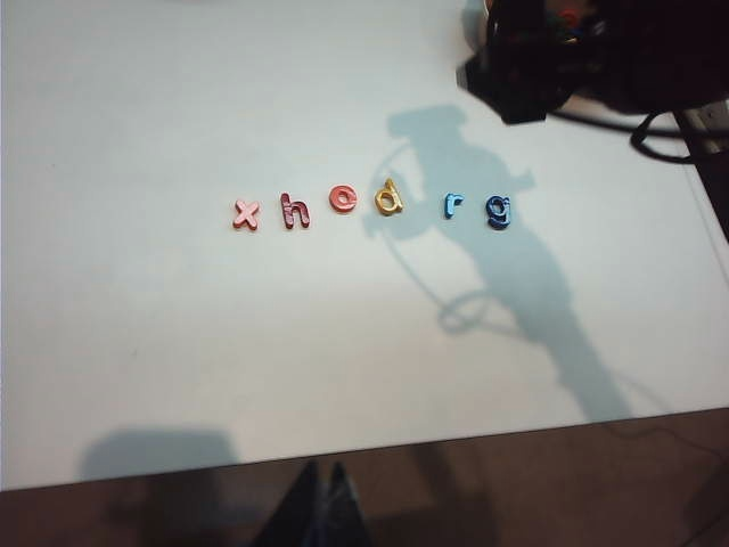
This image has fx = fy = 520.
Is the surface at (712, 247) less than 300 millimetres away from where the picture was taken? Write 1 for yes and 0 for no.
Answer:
0
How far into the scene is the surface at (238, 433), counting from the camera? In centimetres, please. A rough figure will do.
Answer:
about 37 centimetres
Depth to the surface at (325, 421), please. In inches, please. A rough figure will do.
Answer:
about 15 inches
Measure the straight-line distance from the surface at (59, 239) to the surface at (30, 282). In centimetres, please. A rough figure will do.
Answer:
about 4 centimetres
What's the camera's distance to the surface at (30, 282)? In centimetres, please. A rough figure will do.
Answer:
about 37 centimetres
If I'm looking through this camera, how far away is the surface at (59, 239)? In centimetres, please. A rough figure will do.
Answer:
about 39 centimetres
